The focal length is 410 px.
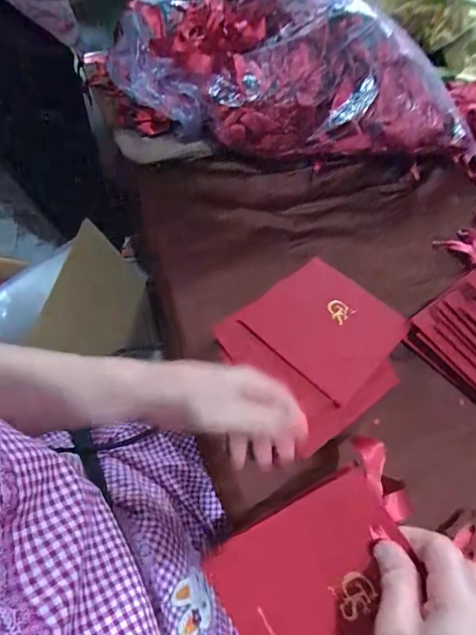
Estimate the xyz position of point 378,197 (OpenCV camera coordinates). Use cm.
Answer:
(19.8, -16.8, 58.5)

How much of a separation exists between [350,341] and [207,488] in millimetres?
215

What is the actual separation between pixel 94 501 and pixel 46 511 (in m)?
0.06

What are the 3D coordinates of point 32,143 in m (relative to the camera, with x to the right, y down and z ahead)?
(-0.544, -0.459, 1.088)

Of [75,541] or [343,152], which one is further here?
[343,152]

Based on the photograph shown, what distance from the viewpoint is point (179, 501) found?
39.1 centimetres

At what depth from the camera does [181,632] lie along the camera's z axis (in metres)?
0.29

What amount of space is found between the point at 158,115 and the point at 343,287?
370 millimetres

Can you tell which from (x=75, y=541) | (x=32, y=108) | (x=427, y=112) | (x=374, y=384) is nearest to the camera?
(x=75, y=541)

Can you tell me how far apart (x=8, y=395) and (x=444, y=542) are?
31.3 cm

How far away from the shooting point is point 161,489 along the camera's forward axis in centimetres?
38.3

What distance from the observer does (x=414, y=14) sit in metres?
0.83

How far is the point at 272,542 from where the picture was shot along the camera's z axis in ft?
1.10

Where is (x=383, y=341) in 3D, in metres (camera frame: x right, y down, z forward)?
(0.155, 0.027, 0.440)

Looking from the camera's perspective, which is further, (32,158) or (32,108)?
(32,158)

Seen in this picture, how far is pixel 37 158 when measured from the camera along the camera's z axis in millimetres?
1160

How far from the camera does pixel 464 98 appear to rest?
25.91 inches

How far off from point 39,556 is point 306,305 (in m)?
0.33

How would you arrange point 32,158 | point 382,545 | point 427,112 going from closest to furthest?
point 382,545 < point 427,112 < point 32,158

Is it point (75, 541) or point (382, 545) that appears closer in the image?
point (75, 541)

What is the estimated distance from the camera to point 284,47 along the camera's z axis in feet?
1.77

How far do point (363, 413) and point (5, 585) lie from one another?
0.33 metres

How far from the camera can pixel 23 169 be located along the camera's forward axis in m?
1.22
